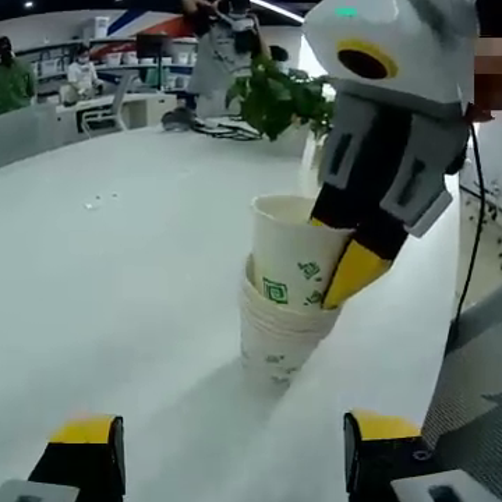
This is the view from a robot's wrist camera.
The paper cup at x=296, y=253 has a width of 6cm.
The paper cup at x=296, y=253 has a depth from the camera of 17cm.
